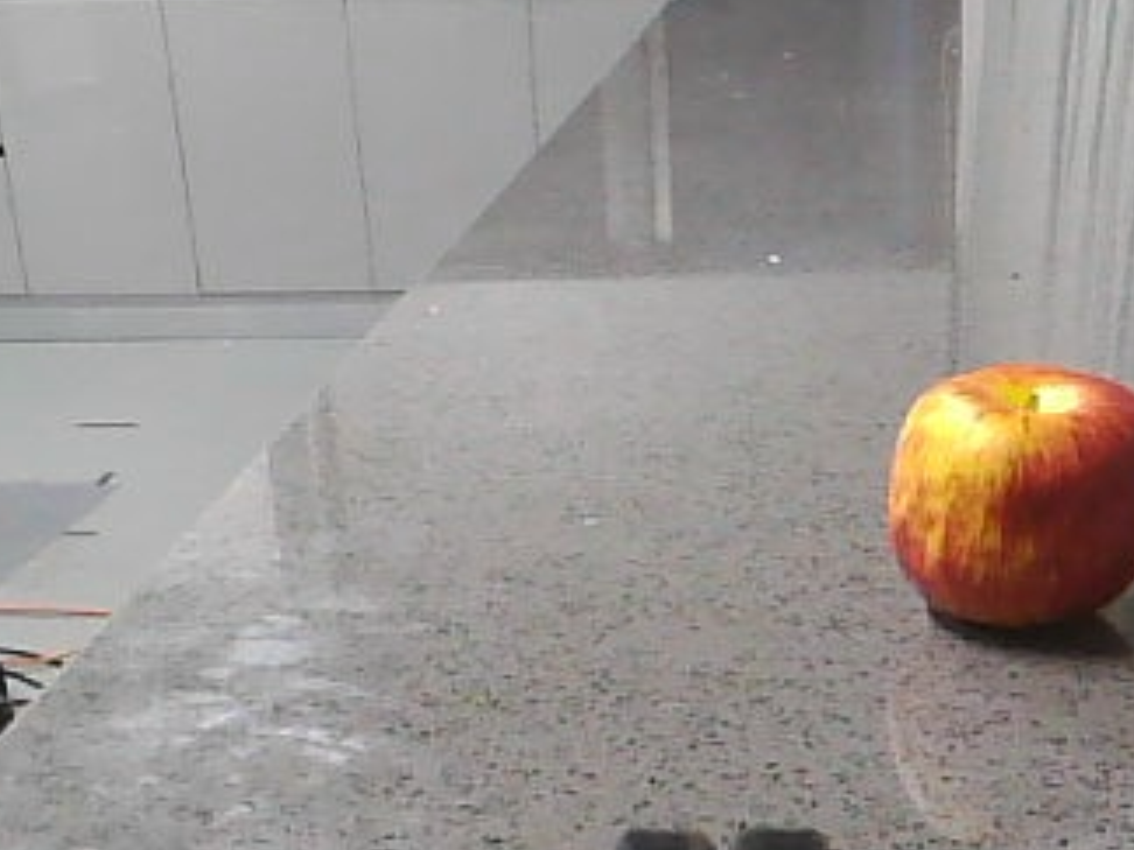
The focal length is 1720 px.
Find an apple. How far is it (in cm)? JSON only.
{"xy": [1027, 466], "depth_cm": 42.8}
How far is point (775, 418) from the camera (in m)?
0.647
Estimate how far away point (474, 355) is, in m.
0.743
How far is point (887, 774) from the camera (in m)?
0.390
